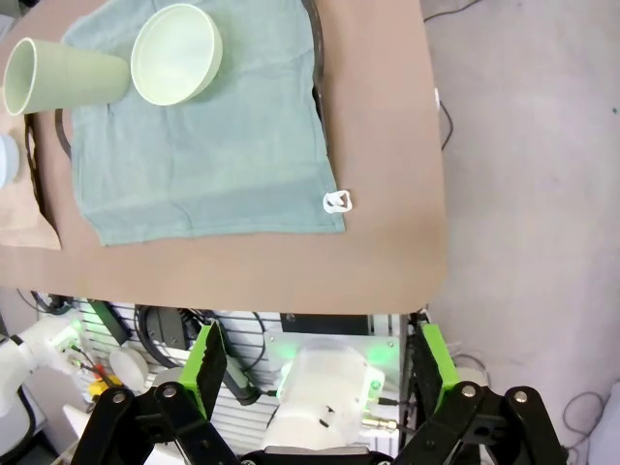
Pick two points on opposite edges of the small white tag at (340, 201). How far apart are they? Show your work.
Real size ≈ 3.0 cm
Endpoints: (322, 203), (350, 200)
Apparent size = √((350 − 322)² + (203 − 200)²) = 28 px
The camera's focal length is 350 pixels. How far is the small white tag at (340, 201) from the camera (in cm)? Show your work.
Distance from the camera = focal length × real size / apparent size = 350 × 3.0 / 28 = 37.5 cm
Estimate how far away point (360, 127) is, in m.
0.341
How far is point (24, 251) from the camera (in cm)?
59.3
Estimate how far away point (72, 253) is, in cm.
53.2
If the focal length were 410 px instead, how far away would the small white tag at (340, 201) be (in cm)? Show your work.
Distance from the camera = focal length × real size / apparent size = 410 × 3.0 / 28 = 43.9 cm
